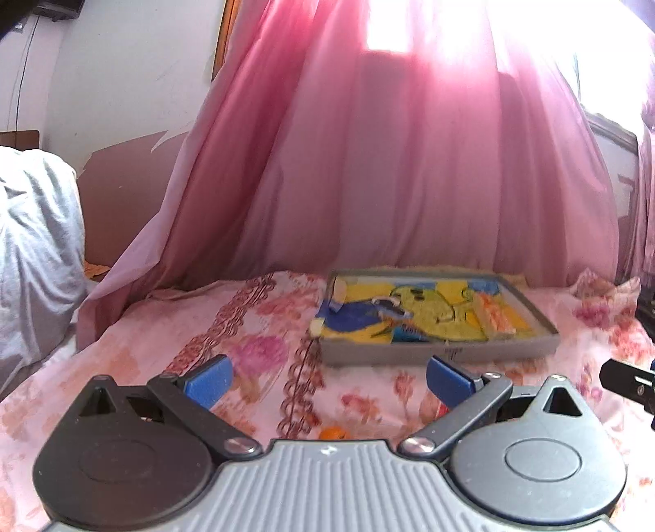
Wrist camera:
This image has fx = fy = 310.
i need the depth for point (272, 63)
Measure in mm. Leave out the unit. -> 479
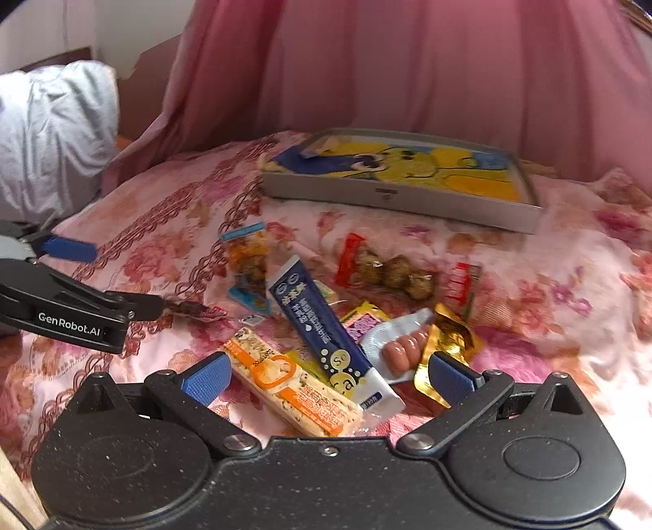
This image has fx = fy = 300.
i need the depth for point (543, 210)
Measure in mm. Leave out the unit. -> 332
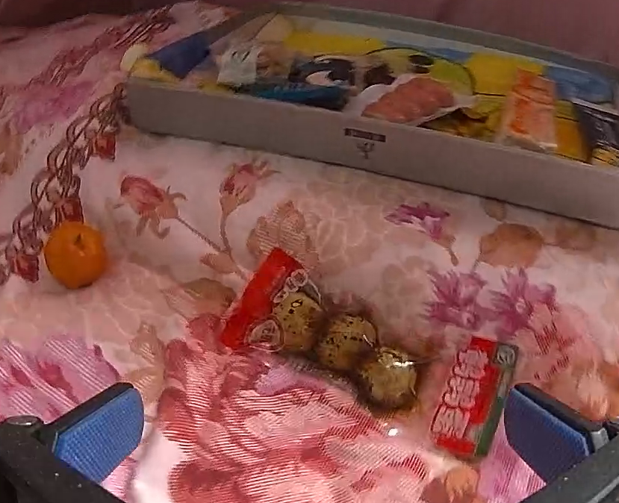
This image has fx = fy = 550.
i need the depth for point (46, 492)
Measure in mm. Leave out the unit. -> 67
